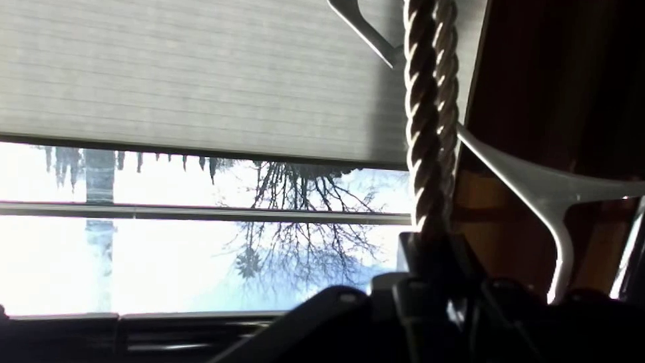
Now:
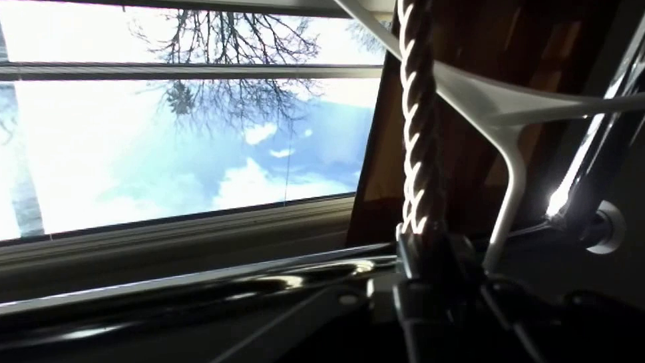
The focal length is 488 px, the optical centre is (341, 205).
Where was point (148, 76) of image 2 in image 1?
[236, 218]
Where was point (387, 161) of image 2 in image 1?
hidden
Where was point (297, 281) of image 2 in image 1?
hidden
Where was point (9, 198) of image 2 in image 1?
hidden
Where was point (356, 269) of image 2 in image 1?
hidden
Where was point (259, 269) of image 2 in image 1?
hidden
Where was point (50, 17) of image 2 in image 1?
[166, 167]
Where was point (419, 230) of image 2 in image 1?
moved
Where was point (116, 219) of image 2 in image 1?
hidden
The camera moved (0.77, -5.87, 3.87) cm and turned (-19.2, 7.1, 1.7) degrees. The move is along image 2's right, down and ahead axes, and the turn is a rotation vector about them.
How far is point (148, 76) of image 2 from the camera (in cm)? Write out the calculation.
In image 1: (236, 218)
Lens distortion: small
Without the rotation = (236, 218) rotated by (19.2, -7.1, -1.7) degrees = (161, 51)
Shift in y = 51 - 76 = -25 px
Pixels from centre = 51 - 205 = -154 px
Depth = (focal length * move down - pixels from centre * move ahead) / shift = (488 * (-5.87) - (-154) * 3.87) / (-25) = (-2864.56 - (-595.98)) / (-25) = -2268.58 / (-25) = 90.7 cm
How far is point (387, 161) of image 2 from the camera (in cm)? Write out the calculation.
In image 1: hidden, so can't triangulate
Depth by eye ~ 93.7 cm
